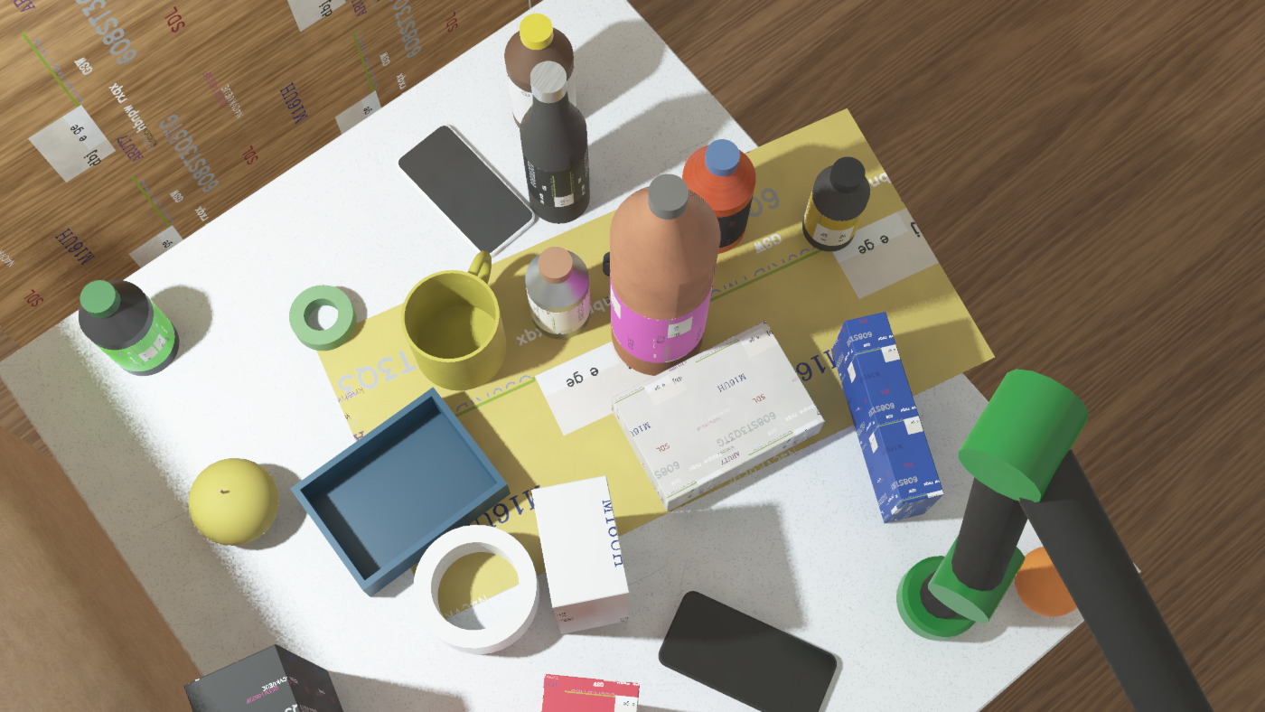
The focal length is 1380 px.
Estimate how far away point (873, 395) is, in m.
1.21
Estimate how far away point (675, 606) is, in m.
1.24
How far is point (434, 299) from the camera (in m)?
1.29
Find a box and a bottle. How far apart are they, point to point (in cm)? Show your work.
Box: at (582, 554), depth ≈ 108.3 cm
Bottle: at (661, 274), depth ≈ 107.4 cm
Difference across the image ≈ 22.7 cm
Depth difference = 108.3 - 107.4 = 0.9 cm
Distance = sqrt(difference across the image^2 + depth difference^2) = sqrt(22.7^2 + 0.9^2) = 22.7 cm
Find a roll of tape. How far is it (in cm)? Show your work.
Pixel: (461, 548)
Opposite edges: (432, 544), (522, 634)
Size in pixels = sqrt((522 - 432)^2 + (634 - 544)^2) = 127 px
Real size ≈ 11.1 cm
Distance = focal length * real size / size in pixels = 1380 * 11.1 / 127 = 120.6 cm
